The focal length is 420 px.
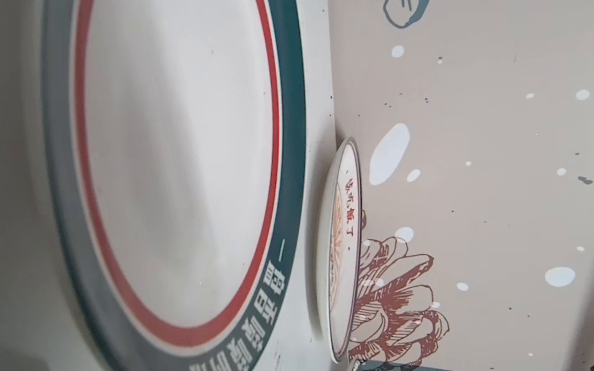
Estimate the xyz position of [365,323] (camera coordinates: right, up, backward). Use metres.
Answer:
(0.078, -0.160, -0.554)

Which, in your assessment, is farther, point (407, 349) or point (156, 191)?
point (407, 349)

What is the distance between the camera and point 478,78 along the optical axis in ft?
1.286

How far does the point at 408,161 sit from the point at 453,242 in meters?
0.099

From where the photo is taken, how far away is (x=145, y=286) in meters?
0.111

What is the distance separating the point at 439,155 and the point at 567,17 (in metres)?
0.132

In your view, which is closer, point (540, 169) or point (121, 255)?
point (121, 255)

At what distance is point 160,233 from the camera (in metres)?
0.119

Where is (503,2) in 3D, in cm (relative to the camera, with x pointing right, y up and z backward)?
(15.0, 13.0, -36.1)

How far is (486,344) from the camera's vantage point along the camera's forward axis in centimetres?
53.5

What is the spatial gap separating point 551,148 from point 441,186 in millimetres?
88

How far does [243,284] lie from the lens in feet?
0.564

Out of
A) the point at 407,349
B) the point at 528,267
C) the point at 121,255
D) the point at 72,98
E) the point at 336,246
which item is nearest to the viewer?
the point at 72,98

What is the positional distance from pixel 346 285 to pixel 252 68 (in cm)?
30.2

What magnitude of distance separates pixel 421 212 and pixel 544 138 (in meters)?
0.116

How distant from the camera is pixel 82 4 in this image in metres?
0.080

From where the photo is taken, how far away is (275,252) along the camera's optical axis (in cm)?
19.8

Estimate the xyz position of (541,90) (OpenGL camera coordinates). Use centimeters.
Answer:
(18.8, 7.1, -39.0)

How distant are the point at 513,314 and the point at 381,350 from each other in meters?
0.153

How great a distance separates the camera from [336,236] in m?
0.410

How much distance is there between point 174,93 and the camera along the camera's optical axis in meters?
0.123

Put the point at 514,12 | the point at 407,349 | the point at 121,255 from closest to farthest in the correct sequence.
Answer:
the point at 121,255 < the point at 514,12 < the point at 407,349

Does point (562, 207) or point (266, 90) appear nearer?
point (266, 90)
